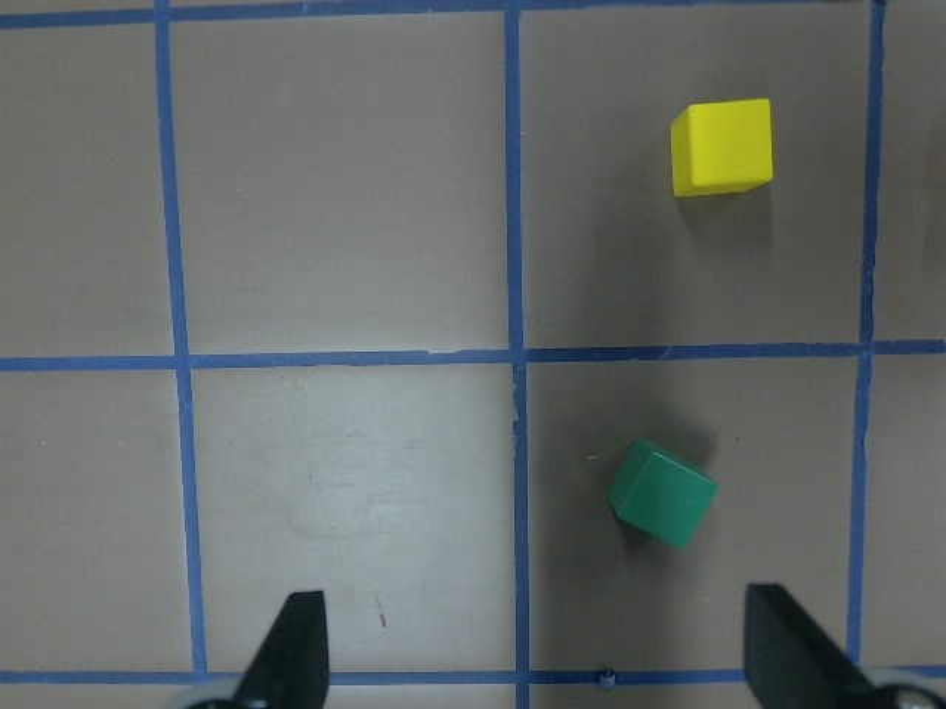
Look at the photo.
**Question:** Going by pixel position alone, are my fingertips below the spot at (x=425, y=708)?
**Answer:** No.

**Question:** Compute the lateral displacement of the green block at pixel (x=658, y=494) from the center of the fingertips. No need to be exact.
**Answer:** To line the gripper up with the green block at pixel (x=658, y=494), it needs to move 100 mm to the right.

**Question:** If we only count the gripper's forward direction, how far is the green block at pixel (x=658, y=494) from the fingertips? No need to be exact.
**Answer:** Along the gripper's pointing direction, the green block at pixel (x=658, y=494) lies ahead of the fingertips by 268 mm.

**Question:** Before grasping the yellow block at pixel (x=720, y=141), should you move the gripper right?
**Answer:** yes

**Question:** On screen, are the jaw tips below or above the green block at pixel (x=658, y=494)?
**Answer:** In the photo, the jaw tips are below the green block at pixel (x=658, y=494).

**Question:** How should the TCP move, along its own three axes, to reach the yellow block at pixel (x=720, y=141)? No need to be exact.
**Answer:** Measured from the fingertips in the gripper's frame, the yellow block at pixel (x=720, y=141) lies 133 mm to the right, 158 mm up and 275 mm forward.

